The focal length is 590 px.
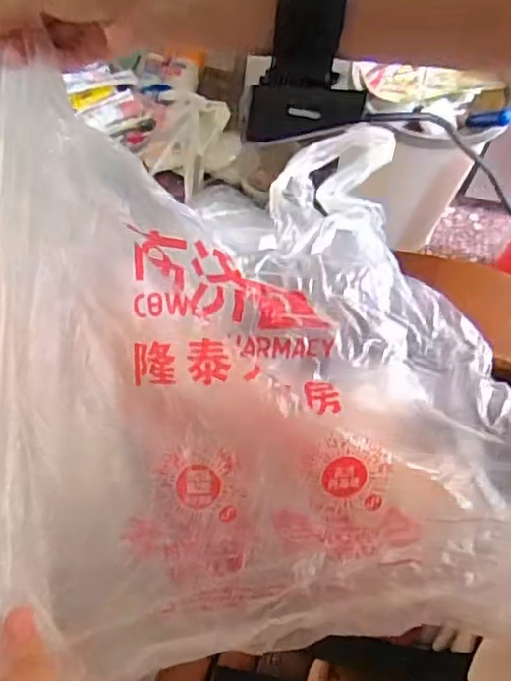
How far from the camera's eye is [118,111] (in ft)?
4.540

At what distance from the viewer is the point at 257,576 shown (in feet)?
1.014

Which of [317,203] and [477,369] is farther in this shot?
[317,203]

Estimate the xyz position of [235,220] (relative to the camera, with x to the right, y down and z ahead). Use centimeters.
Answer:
(-4.7, -22.7, 122.3)

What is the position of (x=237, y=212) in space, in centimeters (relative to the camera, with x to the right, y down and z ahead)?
(-4.5, -24.7, 125.3)

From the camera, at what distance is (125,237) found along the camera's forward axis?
1.207 ft

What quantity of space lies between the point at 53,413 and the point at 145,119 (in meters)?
1.228

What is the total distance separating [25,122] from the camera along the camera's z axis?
14.28 inches

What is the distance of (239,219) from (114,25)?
85.6 centimetres

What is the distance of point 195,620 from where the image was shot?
28.2 centimetres

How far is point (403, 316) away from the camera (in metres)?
0.431

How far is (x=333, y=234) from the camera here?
1.448 feet

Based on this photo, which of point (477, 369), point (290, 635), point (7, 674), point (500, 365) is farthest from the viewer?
point (500, 365)

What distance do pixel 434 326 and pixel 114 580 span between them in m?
0.275

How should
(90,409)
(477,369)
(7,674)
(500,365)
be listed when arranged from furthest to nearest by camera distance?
(500,365), (477,369), (90,409), (7,674)

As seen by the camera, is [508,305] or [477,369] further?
[508,305]

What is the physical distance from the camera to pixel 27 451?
0.299m

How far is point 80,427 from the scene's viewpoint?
321 millimetres

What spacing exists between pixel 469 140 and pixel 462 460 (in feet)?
2.715

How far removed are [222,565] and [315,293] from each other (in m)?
0.194

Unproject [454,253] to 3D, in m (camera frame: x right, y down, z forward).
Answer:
(0.410, -0.171, 1.385)

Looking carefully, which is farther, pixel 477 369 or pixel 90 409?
pixel 477 369

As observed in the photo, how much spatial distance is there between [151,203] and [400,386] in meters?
0.192
